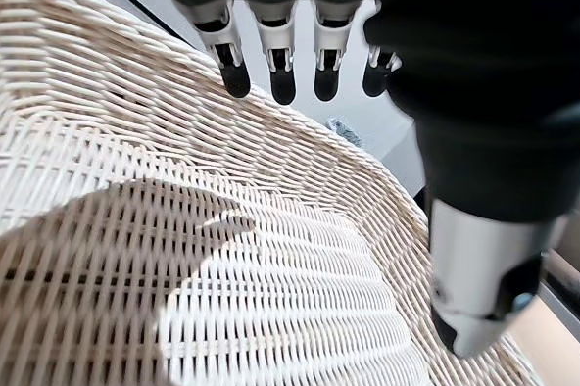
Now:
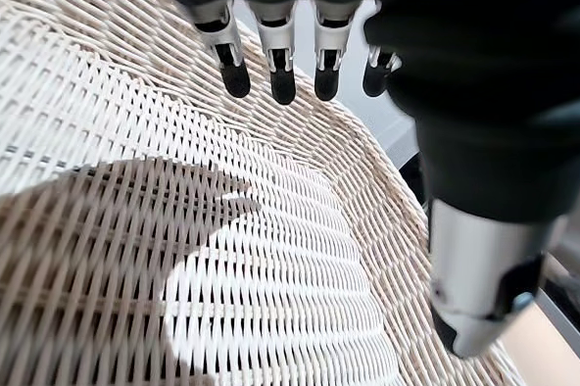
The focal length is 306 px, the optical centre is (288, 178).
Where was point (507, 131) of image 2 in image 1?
on the gripper
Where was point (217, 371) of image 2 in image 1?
out of view
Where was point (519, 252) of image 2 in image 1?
on the gripper
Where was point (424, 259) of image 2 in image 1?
hidden
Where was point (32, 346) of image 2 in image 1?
out of view
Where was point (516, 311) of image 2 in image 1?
on the gripper
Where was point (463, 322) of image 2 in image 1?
on the gripper
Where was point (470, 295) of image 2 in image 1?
on the gripper
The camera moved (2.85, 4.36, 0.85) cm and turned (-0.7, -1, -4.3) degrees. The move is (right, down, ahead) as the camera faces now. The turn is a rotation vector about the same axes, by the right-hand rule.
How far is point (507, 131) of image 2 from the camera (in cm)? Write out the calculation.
Same point in image 1: it moves with the camera, so can't triangulate
Depth by eye ≈ 4.7 cm
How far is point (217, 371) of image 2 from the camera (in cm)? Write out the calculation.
Same point in image 1: out of view, so can't triangulate
Depth by eye ≈ 11.9 cm
